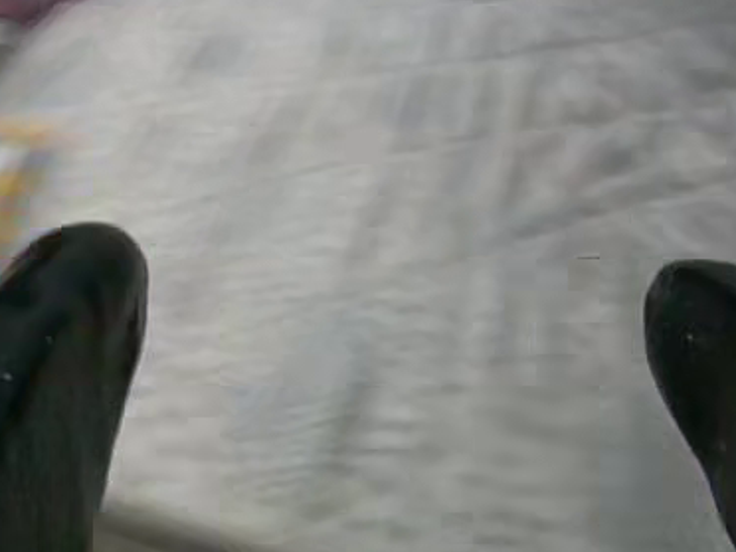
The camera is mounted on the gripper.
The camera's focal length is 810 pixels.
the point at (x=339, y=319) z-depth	38 cm.
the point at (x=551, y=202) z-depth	49 cm.
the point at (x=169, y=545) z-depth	29 cm.
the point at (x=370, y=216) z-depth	44 cm.
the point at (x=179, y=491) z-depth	30 cm.
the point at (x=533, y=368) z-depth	38 cm.
